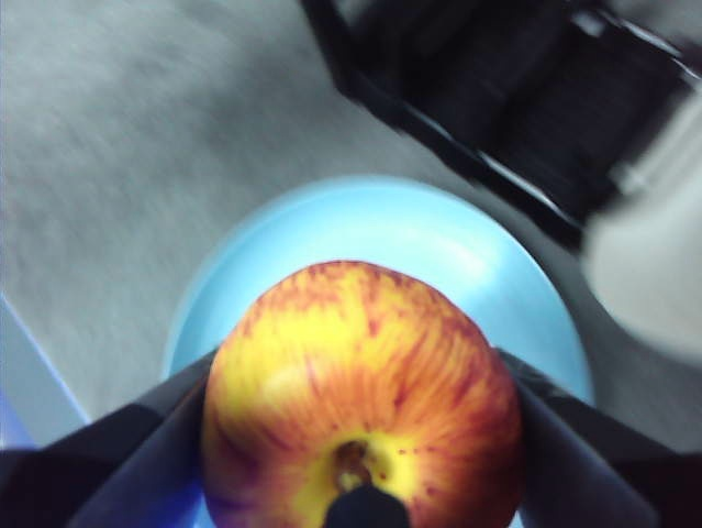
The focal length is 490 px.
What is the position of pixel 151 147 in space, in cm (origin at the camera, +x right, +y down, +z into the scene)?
(-13.0, -7.6, 32.7)

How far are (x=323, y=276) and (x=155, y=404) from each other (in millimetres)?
40

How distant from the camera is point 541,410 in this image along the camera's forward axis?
9.8 cm

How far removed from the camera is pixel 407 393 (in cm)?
8.4

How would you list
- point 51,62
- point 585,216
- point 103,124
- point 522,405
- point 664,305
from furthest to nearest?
point 51,62 → point 103,124 → point 585,216 → point 664,305 → point 522,405

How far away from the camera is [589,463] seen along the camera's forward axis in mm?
83

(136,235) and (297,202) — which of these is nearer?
(297,202)

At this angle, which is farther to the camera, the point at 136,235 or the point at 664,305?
the point at 136,235

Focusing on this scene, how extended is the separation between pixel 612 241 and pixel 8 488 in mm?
188

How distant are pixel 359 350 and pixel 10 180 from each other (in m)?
0.360

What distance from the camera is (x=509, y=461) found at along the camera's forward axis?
3.59 inches

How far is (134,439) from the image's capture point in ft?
0.276

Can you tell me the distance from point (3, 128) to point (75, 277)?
5.55 inches

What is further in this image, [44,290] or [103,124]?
[103,124]

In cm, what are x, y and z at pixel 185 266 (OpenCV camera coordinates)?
(-9.9, 0.2, 29.8)

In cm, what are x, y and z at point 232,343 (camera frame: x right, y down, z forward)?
(-2.3, 1.5, 9.6)

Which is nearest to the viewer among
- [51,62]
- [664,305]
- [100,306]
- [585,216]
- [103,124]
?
[664,305]

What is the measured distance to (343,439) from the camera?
8.5cm

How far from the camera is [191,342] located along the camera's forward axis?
0.861ft

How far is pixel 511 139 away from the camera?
0.262 metres

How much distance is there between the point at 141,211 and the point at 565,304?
0.254 metres

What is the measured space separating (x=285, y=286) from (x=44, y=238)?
0.969ft

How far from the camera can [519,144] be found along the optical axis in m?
0.262
